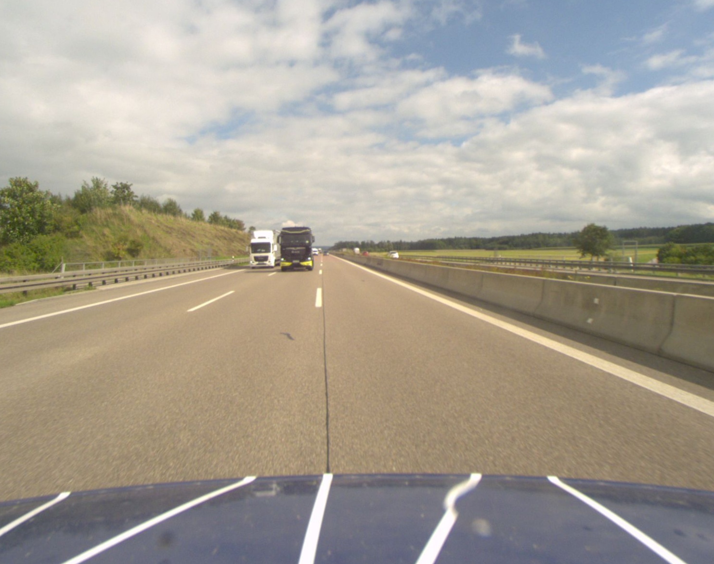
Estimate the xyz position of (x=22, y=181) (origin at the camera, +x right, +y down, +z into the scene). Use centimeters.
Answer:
(-3378, -1012, 4158)

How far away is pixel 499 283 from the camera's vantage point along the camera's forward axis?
1187 centimetres

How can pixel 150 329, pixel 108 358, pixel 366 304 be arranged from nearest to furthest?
1. pixel 108 358
2. pixel 150 329
3. pixel 366 304

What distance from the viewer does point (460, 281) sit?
49.6ft

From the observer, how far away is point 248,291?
18.4 m

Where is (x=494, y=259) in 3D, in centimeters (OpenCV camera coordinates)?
(1815, -306, 5976)

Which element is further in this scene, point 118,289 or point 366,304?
point 118,289

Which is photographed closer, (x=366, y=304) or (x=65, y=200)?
(x=366, y=304)

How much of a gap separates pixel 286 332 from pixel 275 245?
119ft

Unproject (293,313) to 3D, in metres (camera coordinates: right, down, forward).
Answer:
(-1.73, 0.84, 11.84)

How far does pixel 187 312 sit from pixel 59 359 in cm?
546

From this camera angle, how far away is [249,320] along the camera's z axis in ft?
35.3

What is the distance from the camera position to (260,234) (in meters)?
43.6

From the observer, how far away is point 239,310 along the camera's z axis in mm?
12585

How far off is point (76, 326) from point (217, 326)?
3649mm

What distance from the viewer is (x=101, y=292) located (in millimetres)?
19783

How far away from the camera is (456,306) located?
12.4 metres

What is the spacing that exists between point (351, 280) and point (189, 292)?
8.50 metres

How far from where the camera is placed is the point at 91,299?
1682 centimetres

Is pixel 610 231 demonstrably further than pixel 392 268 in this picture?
Yes

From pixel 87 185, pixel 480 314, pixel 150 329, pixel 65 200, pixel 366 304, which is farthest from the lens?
pixel 87 185

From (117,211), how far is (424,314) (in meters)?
50.0

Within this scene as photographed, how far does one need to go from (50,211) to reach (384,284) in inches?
1602
